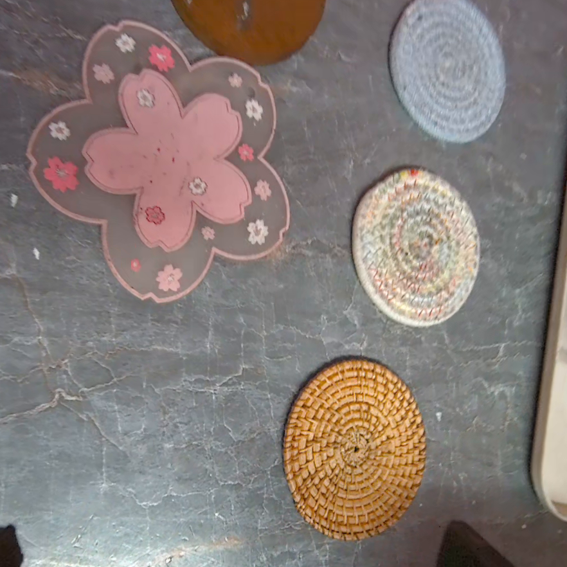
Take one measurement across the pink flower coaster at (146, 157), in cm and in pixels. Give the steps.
Actual span ≈ 14.1 cm
Opposite edges: (93, 222), (259, 75)
Span in the image = √((259 − 93)² + (222 − 75)²) = 222 px
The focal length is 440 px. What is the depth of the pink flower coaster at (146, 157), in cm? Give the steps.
Depth = focal length × actual span / span in the image = 440 × 14.1 / 222 = 27.9 cm
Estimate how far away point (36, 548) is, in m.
0.227
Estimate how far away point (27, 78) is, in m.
0.241
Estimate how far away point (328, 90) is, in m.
0.301
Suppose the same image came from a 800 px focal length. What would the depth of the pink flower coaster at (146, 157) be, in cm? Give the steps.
Depth = focal length × actual span / span in the image = 800 × 14.1 / 222 = 50.8 cm
